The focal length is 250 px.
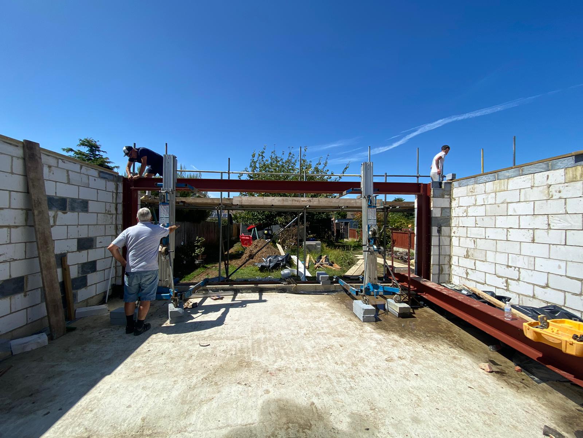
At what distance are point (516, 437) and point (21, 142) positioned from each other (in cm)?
693

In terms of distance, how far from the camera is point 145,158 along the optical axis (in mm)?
5820

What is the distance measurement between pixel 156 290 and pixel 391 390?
366 cm

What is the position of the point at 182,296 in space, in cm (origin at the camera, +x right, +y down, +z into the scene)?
(-214, 152, 496)

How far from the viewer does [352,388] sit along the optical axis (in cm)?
278

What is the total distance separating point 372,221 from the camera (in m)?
5.14

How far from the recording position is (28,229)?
384 cm

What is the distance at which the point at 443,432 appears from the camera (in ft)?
7.25

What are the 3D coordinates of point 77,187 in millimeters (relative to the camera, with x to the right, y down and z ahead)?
(-4108, -606, 4836)

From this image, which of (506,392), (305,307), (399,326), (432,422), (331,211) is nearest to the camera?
(432,422)

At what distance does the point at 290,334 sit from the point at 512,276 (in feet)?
14.9

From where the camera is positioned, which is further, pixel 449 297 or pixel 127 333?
pixel 449 297

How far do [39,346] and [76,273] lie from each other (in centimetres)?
155

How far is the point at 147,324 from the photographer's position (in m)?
4.14

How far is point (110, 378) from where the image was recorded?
113 inches

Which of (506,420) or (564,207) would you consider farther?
(564,207)

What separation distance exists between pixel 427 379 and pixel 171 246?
181 inches

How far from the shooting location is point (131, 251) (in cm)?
386

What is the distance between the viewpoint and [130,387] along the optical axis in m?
2.73

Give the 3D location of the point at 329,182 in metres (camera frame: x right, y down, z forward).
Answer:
(0.98, -0.93, 6.46)

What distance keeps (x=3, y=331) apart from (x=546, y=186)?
8.75 metres

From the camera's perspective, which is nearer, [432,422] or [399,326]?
[432,422]

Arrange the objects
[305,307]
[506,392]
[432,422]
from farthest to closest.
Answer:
[305,307]
[506,392]
[432,422]
